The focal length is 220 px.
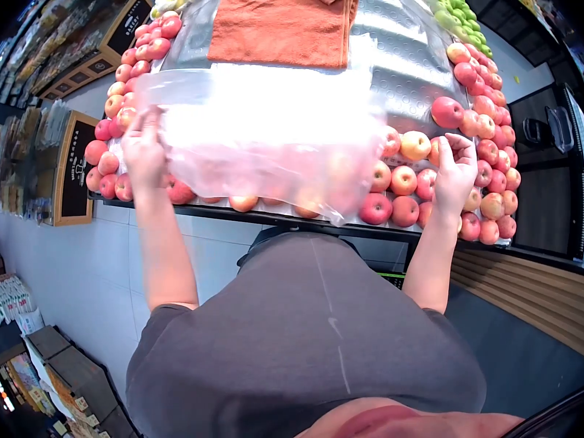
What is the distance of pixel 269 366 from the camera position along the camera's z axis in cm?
16.9

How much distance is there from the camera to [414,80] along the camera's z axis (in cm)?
43.5

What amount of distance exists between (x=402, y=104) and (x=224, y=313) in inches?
23.51

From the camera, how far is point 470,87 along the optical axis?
1.547ft

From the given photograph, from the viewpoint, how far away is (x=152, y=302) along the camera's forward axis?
31.0 centimetres

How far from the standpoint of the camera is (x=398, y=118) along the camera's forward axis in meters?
0.492

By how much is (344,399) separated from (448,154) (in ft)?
1.164

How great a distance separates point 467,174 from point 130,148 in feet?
1.625

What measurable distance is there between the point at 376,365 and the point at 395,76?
59.7 cm

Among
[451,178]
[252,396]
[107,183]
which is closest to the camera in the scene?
[252,396]

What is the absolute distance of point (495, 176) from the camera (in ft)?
1.523

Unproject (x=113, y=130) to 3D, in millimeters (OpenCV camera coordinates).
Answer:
(-572, -292, 509)

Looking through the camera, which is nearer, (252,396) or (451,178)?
(252,396)

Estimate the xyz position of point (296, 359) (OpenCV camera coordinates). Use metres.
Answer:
(0.004, 0.130, 0.179)

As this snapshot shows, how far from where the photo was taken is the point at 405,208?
503mm

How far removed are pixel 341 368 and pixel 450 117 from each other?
582mm

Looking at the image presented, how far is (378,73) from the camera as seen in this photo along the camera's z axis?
0.444 m

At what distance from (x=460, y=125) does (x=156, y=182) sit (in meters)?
0.688

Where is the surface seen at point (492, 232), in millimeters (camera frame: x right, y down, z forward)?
(594, 33, 462)

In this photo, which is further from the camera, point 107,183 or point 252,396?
point 107,183

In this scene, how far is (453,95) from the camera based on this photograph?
435 millimetres

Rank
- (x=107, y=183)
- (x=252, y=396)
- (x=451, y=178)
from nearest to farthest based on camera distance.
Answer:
(x=252, y=396) < (x=451, y=178) < (x=107, y=183)
